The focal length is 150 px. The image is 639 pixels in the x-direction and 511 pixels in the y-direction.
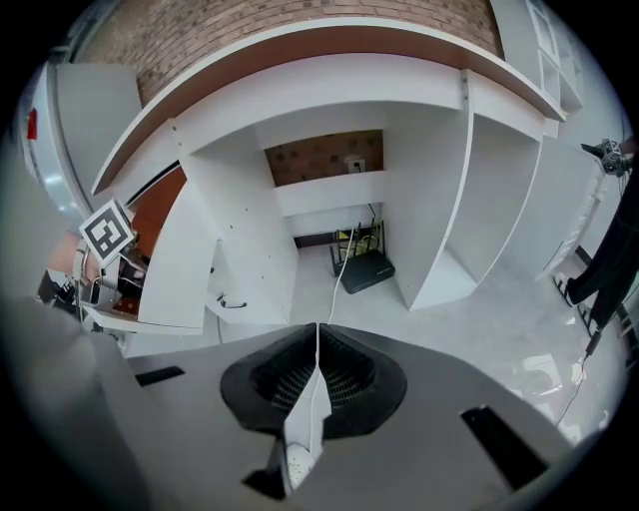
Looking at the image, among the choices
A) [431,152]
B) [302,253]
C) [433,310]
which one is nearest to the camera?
[431,152]

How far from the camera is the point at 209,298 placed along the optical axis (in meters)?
0.467

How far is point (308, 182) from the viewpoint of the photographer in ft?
2.036

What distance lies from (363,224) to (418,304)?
51.9cm

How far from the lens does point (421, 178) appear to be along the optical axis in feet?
1.127

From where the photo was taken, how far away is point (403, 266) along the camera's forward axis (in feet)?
1.856

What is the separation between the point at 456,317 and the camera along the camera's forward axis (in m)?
0.478

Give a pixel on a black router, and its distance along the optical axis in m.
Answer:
(367, 268), 0.696 m

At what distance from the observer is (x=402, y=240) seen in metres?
0.542

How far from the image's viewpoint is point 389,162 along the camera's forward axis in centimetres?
51.4

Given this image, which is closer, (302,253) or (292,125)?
(292,125)

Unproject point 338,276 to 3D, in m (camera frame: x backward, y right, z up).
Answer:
(-0.701, 0.084, -0.112)

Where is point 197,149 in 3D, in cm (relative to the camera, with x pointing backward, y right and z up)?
(-19.0, -21.8, 18.3)

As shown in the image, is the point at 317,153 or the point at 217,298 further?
the point at 317,153

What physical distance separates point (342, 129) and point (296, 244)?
2.245 ft

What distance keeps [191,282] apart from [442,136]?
1.839 ft

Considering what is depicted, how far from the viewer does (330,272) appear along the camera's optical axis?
2.558 ft

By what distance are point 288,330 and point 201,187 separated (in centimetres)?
31.7
